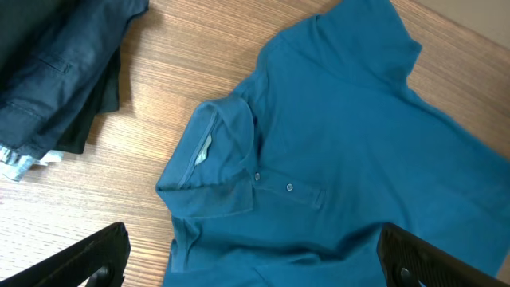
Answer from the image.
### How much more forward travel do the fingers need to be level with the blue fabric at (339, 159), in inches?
About 12.5 inches

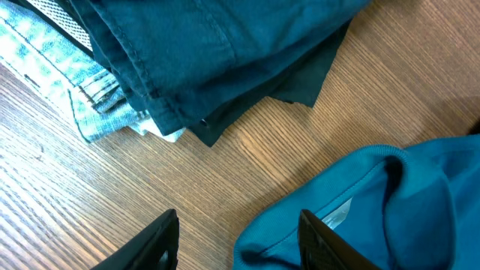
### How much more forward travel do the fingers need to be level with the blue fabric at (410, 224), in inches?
About 2.9 inches

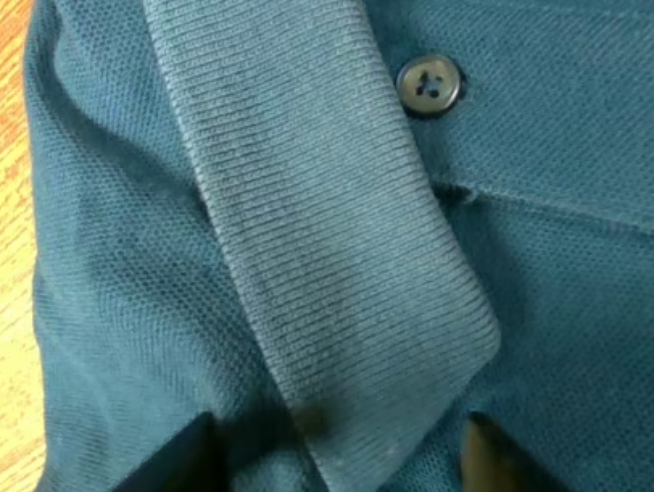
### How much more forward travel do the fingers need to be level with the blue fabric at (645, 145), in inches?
About 0.5 inches

